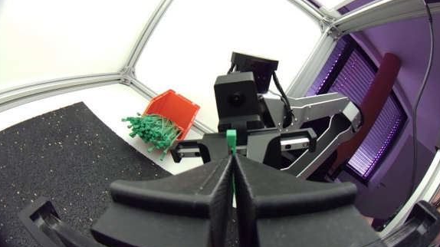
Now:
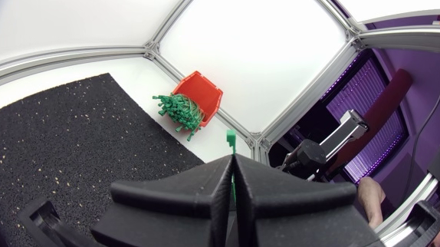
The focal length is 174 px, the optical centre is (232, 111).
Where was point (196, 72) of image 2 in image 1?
[170, 90]
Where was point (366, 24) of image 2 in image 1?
[338, 10]
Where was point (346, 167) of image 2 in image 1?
[349, 162]
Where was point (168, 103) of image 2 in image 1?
[136, 124]
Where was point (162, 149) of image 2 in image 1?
[135, 171]
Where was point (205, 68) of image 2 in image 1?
[180, 87]
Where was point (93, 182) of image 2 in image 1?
[64, 205]
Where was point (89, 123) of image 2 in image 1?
[62, 150]
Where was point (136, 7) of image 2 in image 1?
[103, 34]
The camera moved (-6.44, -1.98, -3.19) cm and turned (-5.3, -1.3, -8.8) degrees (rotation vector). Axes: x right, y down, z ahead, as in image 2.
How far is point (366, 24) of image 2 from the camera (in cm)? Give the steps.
In image 1: (338, 10)
Lens distortion: too large to triangulate
Depth: about 53.7 cm
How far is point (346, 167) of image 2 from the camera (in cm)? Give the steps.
In image 1: (349, 162)
Lens distortion: too large to triangulate
Depth: about 264.7 cm
